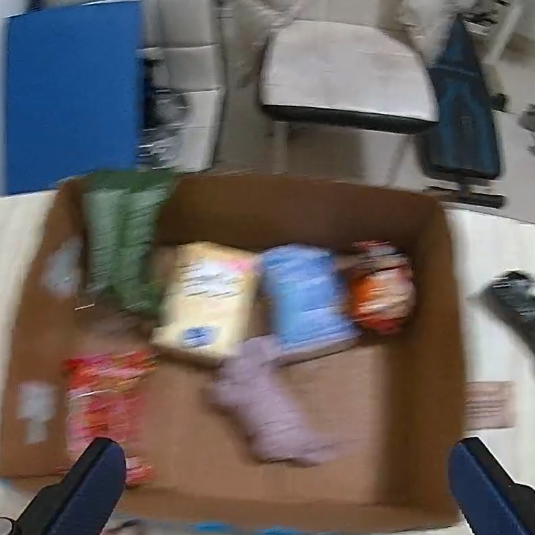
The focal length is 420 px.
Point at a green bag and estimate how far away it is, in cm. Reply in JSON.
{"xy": [123, 241], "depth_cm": 29.0}
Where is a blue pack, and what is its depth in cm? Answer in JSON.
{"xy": [306, 295], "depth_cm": 34.6}
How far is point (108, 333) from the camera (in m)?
0.368
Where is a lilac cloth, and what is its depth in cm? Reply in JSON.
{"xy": [272, 413], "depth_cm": 32.1}
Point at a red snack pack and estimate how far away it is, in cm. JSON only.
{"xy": [102, 397], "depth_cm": 32.2}
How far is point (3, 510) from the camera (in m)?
0.319
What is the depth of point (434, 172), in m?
1.296
